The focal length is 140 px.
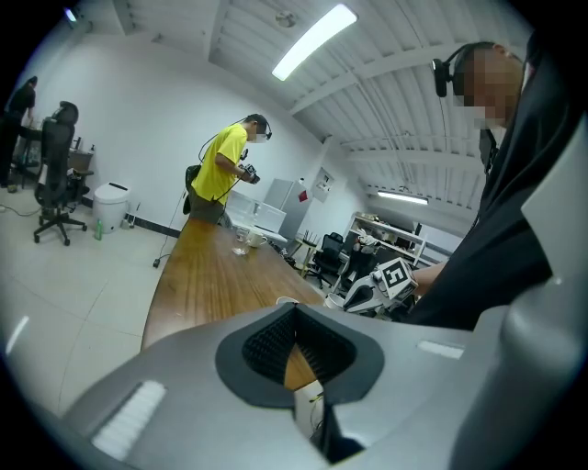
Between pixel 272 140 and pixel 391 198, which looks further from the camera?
pixel 391 198

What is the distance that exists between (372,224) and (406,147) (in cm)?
219.0

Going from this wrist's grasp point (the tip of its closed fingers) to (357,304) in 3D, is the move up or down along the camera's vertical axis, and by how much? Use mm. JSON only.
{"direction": "down", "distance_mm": 134}

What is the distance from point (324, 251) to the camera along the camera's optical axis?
299.6 centimetres

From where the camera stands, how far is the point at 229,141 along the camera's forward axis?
0.834 m

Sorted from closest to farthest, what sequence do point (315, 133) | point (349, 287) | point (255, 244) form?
point (255, 244) < point (349, 287) < point (315, 133)

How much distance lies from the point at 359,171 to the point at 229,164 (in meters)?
3.437

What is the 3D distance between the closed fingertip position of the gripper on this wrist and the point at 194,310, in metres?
0.281

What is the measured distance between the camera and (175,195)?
1.599 meters

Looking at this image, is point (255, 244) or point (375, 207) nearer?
point (255, 244)

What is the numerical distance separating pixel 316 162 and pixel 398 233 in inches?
103.47

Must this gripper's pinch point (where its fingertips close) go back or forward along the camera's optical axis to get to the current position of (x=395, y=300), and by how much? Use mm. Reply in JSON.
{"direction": "forward", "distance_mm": 152}

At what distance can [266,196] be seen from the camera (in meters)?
2.256

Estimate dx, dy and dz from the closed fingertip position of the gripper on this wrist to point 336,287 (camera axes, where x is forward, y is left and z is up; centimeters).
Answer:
(248.5, -86.8, -103.3)

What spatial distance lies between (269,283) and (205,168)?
3.269ft

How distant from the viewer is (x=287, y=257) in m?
1.797

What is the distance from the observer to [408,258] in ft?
8.559

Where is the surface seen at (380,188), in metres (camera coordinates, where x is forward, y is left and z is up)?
(3.518, -2.544, 1.304)

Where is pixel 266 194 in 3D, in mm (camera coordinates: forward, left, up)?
(2291, 442, 674)

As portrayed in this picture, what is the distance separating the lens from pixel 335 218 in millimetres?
3290

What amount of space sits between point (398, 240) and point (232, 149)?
420.1 cm

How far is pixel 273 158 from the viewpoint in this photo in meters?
2.165

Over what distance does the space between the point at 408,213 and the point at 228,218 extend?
425.8cm

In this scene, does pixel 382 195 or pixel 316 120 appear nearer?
pixel 316 120

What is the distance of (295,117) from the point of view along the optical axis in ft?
6.980

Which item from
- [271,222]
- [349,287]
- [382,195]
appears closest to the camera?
[271,222]

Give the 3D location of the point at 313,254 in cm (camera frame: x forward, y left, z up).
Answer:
(312.1, -47.7, -48.6)
